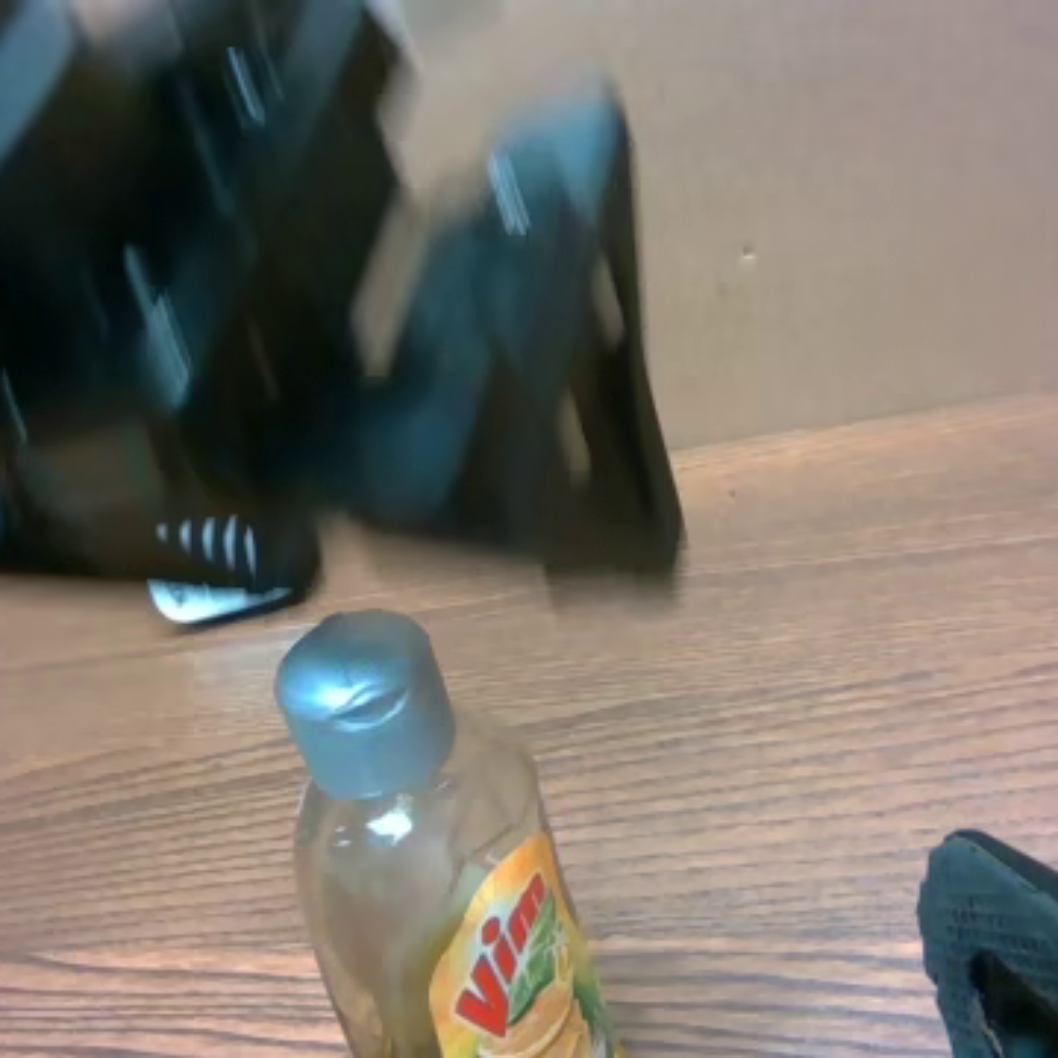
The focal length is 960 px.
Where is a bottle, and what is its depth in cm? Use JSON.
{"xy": [433, 891], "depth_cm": 18.6}
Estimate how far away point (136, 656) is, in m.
0.559
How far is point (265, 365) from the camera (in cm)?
11.0
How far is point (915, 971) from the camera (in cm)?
26.7
